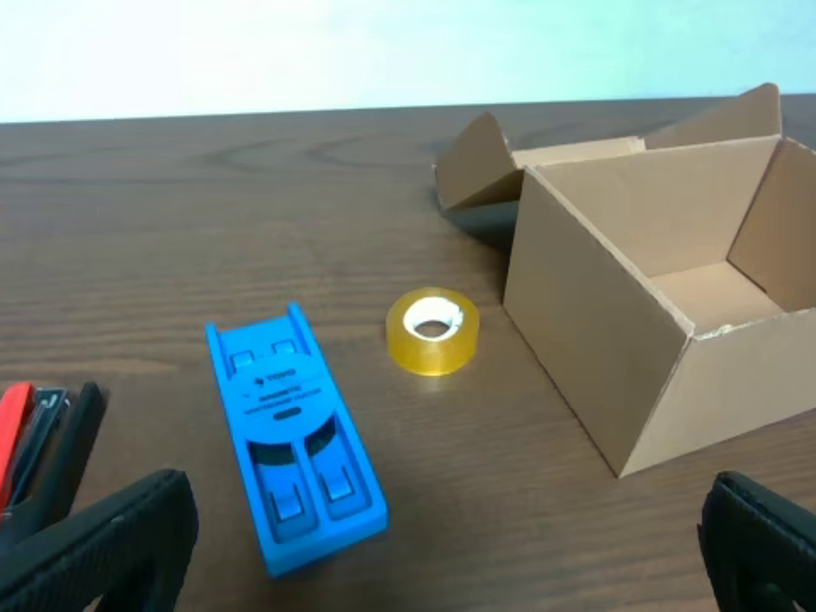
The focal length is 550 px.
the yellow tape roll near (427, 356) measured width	52 millimeters.
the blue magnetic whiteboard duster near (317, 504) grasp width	52 millimeters.
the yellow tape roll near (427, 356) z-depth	308 millimeters.
